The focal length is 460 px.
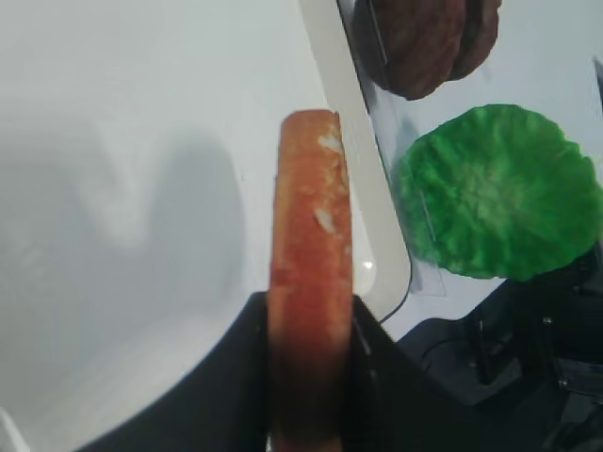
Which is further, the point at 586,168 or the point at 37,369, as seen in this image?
the point at 586,168

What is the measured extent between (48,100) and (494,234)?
27.8 centimetres

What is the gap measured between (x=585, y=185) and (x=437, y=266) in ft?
0.39

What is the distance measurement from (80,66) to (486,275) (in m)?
0.29

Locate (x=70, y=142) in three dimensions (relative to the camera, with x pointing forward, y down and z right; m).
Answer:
(0.215, -0.029, -0.107)

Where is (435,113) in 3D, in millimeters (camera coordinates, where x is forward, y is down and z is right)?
(373, -74, 107)

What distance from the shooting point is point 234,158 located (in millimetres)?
264

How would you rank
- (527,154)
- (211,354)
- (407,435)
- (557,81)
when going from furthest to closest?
(557,81), (527,154), (211,354), (407,435)

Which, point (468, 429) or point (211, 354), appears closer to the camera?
point (468, 429)

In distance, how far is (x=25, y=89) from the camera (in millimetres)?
206

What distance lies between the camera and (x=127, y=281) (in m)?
0.23

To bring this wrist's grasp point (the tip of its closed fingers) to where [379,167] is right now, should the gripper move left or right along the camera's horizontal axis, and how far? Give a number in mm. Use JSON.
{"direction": "right", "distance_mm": 49}

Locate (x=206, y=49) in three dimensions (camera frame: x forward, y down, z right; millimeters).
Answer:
(257, -86, -53)

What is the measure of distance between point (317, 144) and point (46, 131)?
158 millimetres

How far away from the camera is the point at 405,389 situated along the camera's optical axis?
0.07m

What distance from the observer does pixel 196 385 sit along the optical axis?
75mm

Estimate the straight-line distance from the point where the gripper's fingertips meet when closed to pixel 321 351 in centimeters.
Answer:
3.3

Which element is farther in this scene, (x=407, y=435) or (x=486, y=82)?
(x=486, y=82)

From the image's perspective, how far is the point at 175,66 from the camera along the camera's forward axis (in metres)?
0.25

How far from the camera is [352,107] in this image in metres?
0.30

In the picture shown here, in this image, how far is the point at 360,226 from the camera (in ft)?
1.05

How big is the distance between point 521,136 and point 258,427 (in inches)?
10.39

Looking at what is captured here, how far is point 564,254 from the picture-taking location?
0.970ft

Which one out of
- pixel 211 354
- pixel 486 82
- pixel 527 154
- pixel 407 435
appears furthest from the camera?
pixel 486 82

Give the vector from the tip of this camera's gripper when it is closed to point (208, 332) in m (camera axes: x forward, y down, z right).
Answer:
(0.129, 0.041, -0.052)

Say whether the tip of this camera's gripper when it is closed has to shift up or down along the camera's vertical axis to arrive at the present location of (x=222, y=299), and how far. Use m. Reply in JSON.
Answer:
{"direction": "down", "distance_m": 0.025}

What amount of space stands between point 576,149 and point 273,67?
0.617 ft
